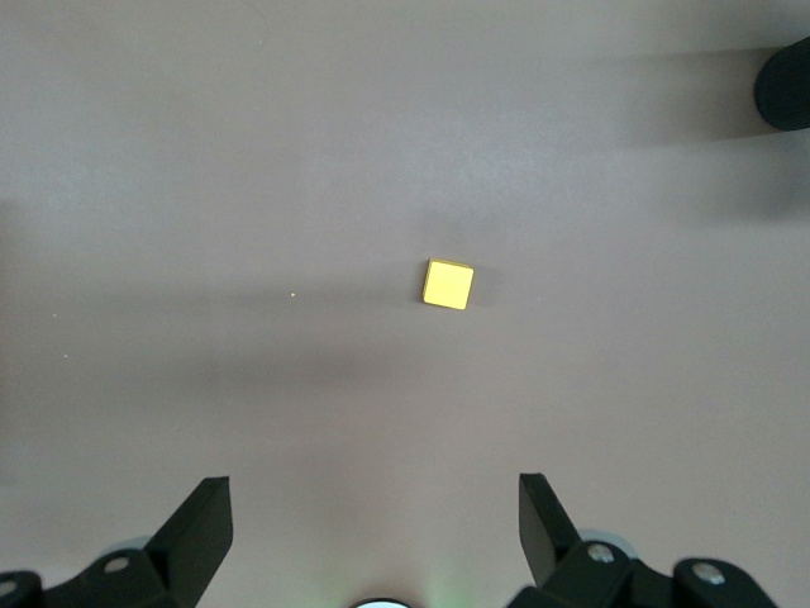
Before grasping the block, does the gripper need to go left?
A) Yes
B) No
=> B
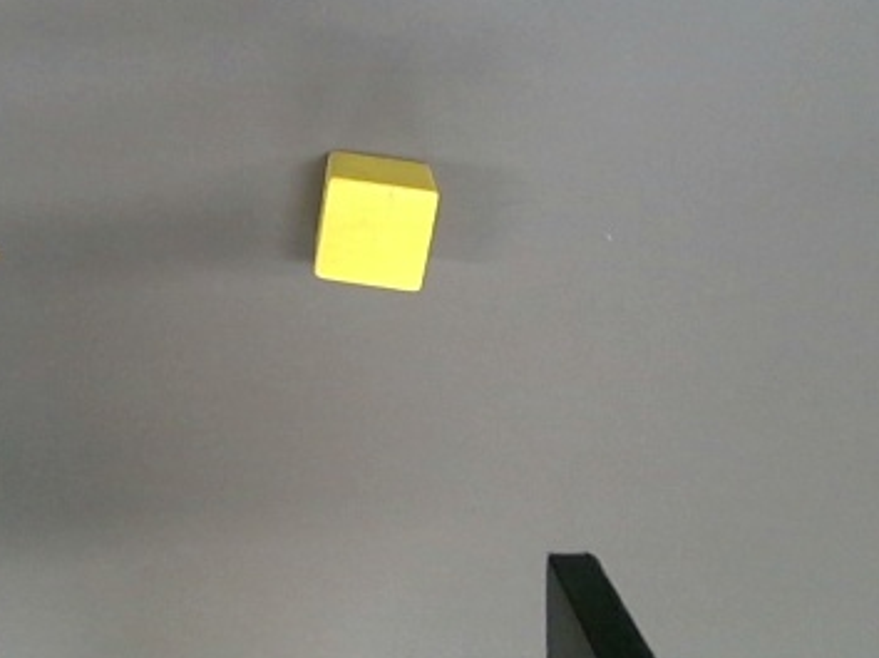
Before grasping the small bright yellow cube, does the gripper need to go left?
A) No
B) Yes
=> A
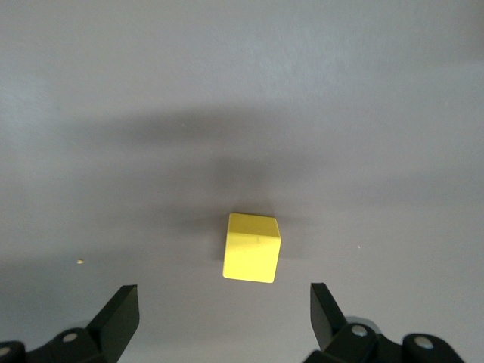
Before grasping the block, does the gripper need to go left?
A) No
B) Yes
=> A
